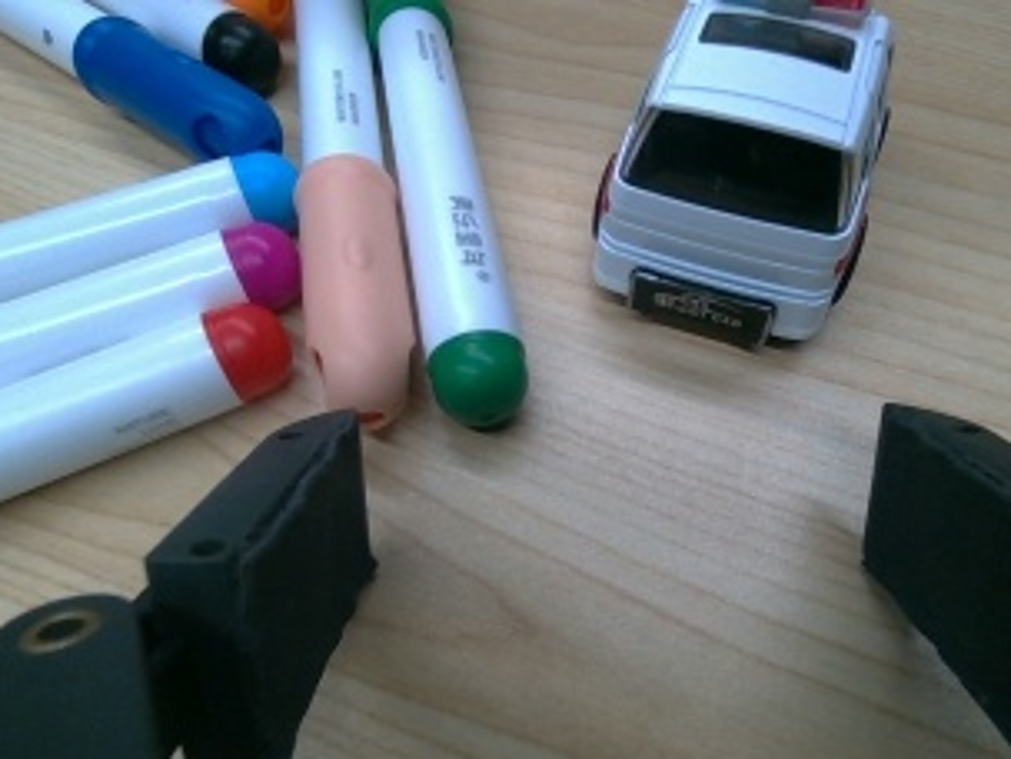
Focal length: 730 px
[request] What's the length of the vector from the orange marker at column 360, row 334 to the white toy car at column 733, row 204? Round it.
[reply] 2 inches
